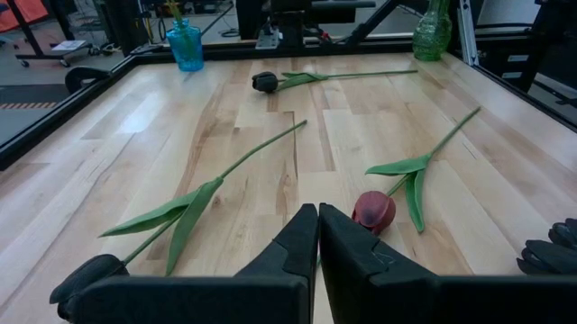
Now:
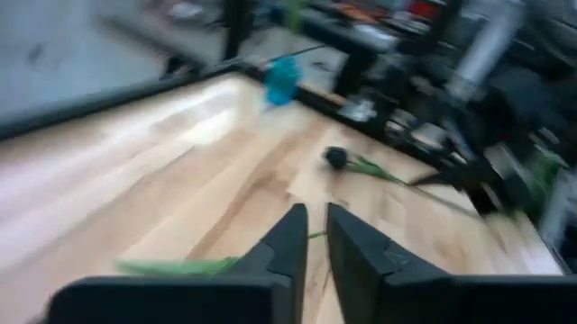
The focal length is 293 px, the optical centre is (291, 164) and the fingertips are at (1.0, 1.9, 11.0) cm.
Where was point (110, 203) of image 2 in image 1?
[79, 207]
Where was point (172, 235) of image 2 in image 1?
[148, 200]
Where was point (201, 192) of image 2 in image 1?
[155, 164]
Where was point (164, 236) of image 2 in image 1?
[141, 203]
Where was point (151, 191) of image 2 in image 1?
[110, 183]
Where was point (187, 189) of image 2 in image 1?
[142, 168]
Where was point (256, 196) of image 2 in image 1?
[208, 142]
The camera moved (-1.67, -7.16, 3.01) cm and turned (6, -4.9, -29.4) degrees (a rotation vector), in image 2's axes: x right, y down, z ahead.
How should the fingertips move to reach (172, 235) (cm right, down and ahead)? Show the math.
In image 1: (148, 200)
Lens distortion: small
With the camera's turn undone = (148, 200) rotated by (-6, 4.9, 29.4) degrees = (169, 161)
Shift in y = 161 − 235 = -74 px
Pixels from centre = 161 − 164 = -3 px
Depth = (focal length × move down − pixels from centre × move ahead) / shift = (293 × (-7.16) − (-3) × 3.01) / (-74) = (-2097.88 − (-9.03)) / (-74) = -2088.85 / (-74) = 28.2 cm
Right of the camera = (x − centre x) × depth / focal length = (172 − 291) × 28.2 / 293 = -11.5 cm
Down from the camera = (y − centre y) × depth / focal length = (235 − 164) × 28.2 / 293 = 6.8 cm
From the fingertips = (right, down, depth) − fingertips = (-11.5, 6.8, 28.2) − (1.0, 1.9, 11.0) = (-12.5, 4.9, 17.2) cm
Between the fingers? no
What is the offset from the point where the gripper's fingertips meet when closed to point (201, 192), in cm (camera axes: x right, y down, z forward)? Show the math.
In image 1: (155, 164)
Lens distortion: small
With the camera's turn undone = (155, 164) rotated by (-6, 4.9, 29.4) degrees = (193, 135)
Shift in y = 135 − 192 = -57 px
Pixels from centre = 135 − 164 = -29 px
Depth = (focal length × move down − pixels from centre × move ahead) / shift = (293 × (-7.16) − (-29) × 3.01) / (-57) = (-2097.88 − (-87.29)) / (-57) = -2010.59 / (-57) = 35.3 cm
Right of the camera = (x − centre x) × depth / focal length = (201 − 291) × 35.3 / 293 = -10.8 cm
Down from the camera = (y − centre y) × depth / focal length = (192 − 164) × 35.3 / 293 = 3.4 cm
From the fingertips = (right, down, depth) − fingertips = (-10.8, 3.4, 35.3) − (1.0, 1.9, 11.0) = (-11.8, 1.5, 24.3) cm
Between the fingers? no
